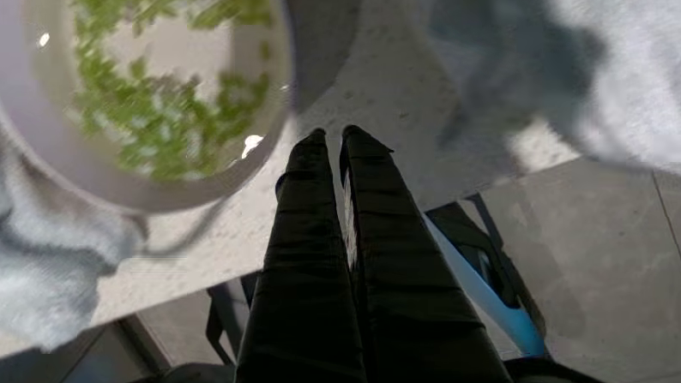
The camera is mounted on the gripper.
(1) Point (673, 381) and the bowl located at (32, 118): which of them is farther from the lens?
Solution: point (673, 381)
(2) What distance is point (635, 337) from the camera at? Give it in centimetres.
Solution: 138.2
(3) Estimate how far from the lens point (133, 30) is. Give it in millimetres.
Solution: 218
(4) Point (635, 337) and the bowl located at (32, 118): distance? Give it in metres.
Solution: 1.479
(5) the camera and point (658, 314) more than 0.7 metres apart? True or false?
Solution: true
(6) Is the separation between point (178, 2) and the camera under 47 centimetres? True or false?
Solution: true
